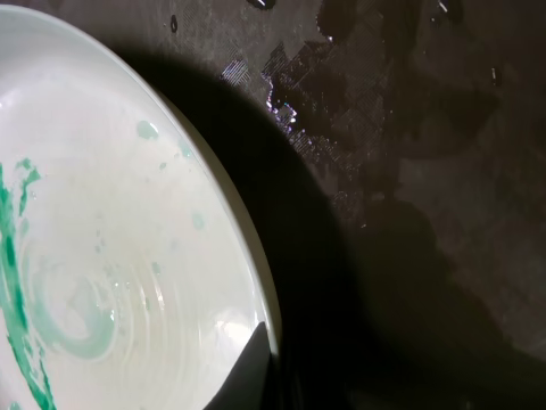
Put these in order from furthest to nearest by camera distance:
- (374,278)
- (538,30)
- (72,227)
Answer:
(72,227)
(374,278)
(538,30)

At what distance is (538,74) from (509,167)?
0.017 meters

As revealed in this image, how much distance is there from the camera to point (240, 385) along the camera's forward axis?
0.062 meters

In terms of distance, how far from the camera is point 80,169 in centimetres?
11.7

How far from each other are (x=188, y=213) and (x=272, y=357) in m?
0.045

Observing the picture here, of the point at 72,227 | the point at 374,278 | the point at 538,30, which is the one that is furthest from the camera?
the point at 72,227

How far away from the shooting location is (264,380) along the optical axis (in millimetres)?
66

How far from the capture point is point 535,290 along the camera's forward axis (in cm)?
7.2

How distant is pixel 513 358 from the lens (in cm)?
7.5

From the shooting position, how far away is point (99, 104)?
0.356ft

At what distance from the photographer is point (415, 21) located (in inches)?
2.89

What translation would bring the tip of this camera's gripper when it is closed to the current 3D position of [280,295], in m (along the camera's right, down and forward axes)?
(0.000, -0.011, 0.003)

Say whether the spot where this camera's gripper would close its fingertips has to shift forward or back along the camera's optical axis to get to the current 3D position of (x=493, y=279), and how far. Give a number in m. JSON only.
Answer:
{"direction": "back", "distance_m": 0.020}

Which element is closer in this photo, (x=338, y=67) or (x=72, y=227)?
(x=338, y=67)

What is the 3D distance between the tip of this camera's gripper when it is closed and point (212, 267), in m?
0.026

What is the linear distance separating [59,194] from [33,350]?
0.072m

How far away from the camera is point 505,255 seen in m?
0.073

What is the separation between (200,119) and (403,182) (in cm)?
5.5

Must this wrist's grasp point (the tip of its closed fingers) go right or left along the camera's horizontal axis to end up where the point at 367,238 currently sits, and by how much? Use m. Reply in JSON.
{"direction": "right", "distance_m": 0.020}

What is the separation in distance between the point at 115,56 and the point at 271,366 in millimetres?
82

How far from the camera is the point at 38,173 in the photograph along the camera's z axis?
0.128m

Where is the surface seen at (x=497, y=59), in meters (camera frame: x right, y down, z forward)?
(0.043, -0.027, 0.068)

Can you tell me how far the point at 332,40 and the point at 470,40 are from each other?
28mm

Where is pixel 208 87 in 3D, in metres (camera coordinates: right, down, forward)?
(-0.017, -0.031, 0.097)

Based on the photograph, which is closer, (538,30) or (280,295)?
(538,30)

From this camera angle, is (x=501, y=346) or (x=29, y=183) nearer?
(x=501, y=346)

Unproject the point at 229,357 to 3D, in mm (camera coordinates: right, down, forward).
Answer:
(-12, 43, 104)
